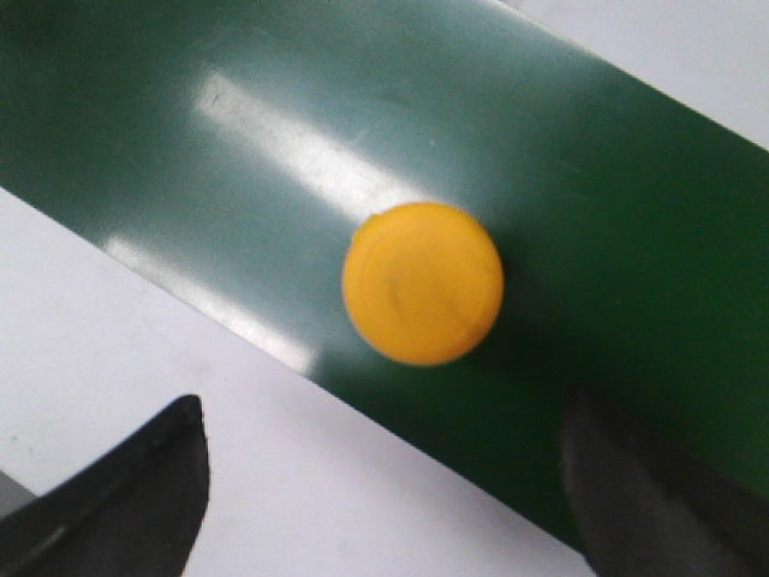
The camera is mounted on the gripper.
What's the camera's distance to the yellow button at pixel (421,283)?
Approximately 6.1 inches
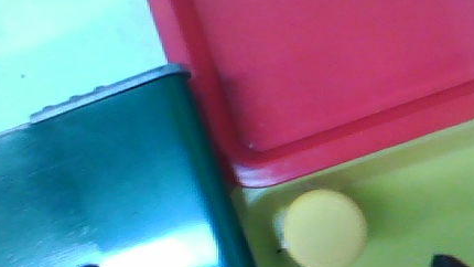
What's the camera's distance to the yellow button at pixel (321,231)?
Approximately 9.5 inches
